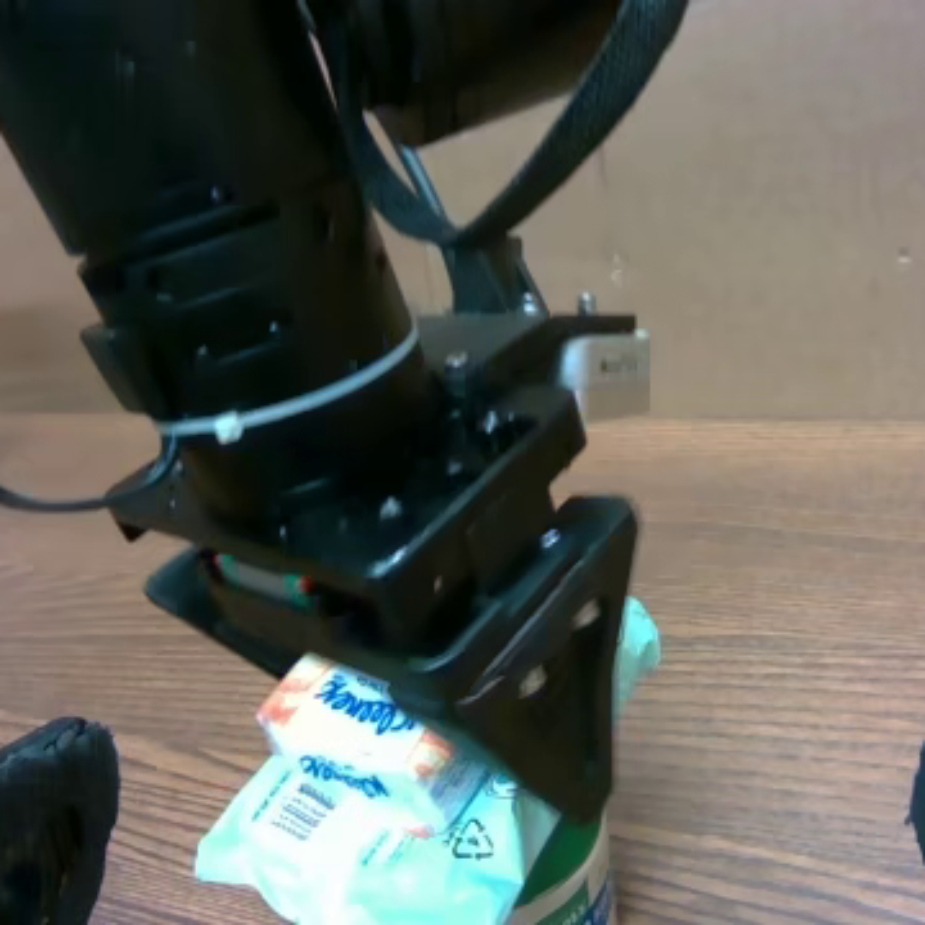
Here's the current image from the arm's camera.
Quick check: fingertips to the teal packet near <301, 844>, along the approach axis, how far, in cm? Round it. Answer: 5 cm
Please give the horizontal and the vertical move that line up the jaws with the teal packet near <301, 844>. Answer in cm. Round it. Answer: 5 cm left and 8 cm down
